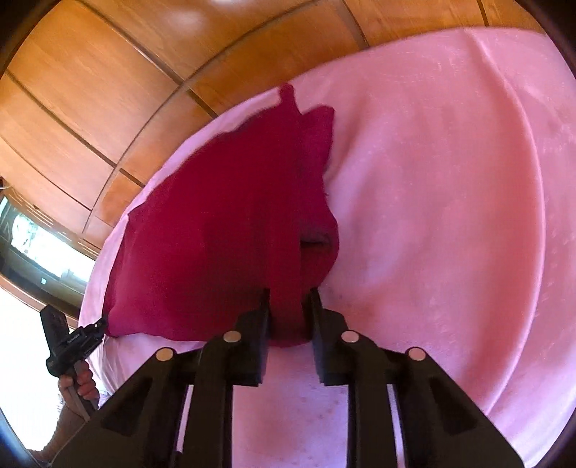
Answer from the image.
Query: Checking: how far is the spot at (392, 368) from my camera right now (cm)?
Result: around 6.4 cm
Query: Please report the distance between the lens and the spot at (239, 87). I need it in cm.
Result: around 39.9 cm
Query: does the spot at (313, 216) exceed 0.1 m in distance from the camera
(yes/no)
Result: yes
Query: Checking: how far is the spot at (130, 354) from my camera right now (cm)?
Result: around 22.7 cm
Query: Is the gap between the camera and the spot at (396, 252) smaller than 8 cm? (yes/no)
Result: no
